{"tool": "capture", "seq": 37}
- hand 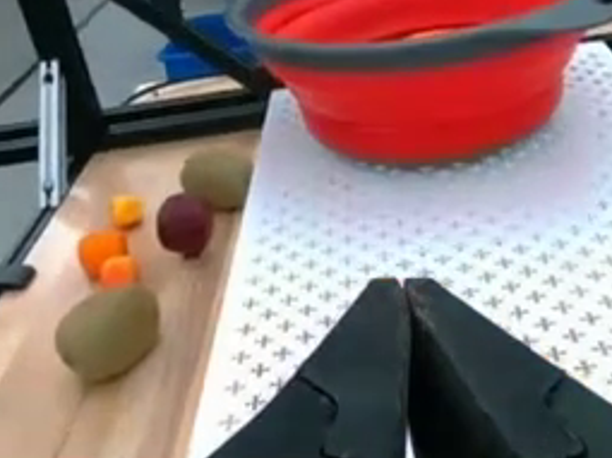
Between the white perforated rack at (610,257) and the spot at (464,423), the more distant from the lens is the white perforated rack at (610,257).
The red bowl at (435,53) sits 12.4 in from the camera.
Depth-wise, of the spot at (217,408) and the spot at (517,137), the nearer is the spot at (217,408).
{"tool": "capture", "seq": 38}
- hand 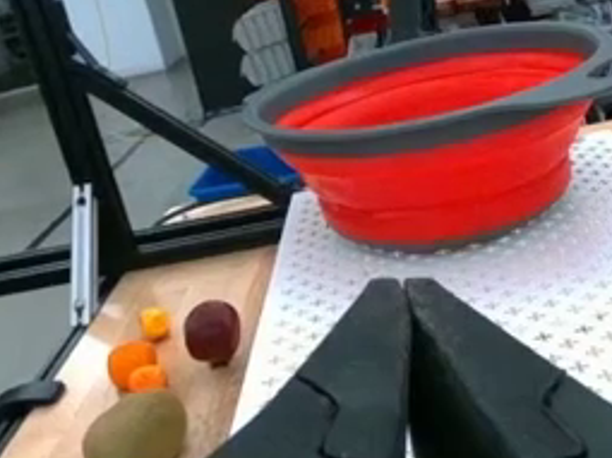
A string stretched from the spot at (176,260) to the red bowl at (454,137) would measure 22.4 in.
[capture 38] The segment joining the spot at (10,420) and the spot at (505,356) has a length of 24.8 in.
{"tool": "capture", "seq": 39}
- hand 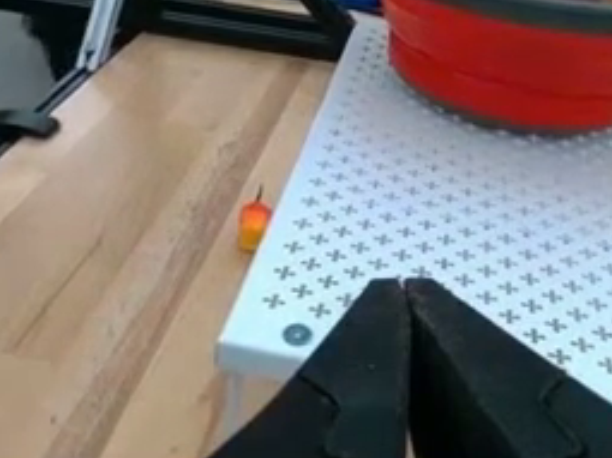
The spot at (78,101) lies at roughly 26.4 in from the camera.
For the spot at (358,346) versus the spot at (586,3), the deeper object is the spot at (586,3).
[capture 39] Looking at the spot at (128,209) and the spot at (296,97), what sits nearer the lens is the spot at (128,209).
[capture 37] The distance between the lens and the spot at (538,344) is 10.7 in.
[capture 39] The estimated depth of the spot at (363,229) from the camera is 11.9 in.
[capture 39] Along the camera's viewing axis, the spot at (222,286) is 19.0 in out.
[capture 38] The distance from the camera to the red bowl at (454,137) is 13.3 in.
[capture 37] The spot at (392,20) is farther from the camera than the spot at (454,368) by 15.8 in.
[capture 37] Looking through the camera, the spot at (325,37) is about 18.3 in away.
